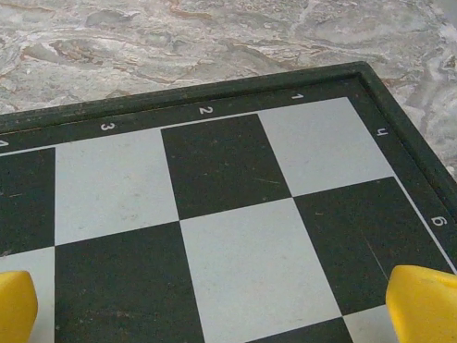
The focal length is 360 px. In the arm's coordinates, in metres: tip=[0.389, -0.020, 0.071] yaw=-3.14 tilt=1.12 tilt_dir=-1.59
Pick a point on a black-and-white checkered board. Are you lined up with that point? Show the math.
Black-and-white checkered board: pixel (235, 241)
Spot straight below the gripper: (211, 301)
Gap right in the image ≈ 0.008 m
Gap up in the image ≈ 0.018 m
Image right, in the arm's axes = (cos(yaw), sin(yaw)) = (cos(-3.14), sin(-3.14)) = (-1.000, -0.002)
Image up, in the arm's axes = (-sin(yaw), cos(yaw)) = (0.002, -1.000)
Move = gap right × image right + gap up × image up = 0.008 × (-1.000, -0.002) + 0.018 × (0.002, -1.000) = (-0.008, -0.018) m
Target = tip + move = (0.389, -0.020) + (-0.008, -0.018) = (0.381, -0.038) m
Distance to move = √((-0.008)² + (-0.018)²) = 0.01970 m
Lined up (within 0.02 m)? 0.01970 < 0.02, so yes
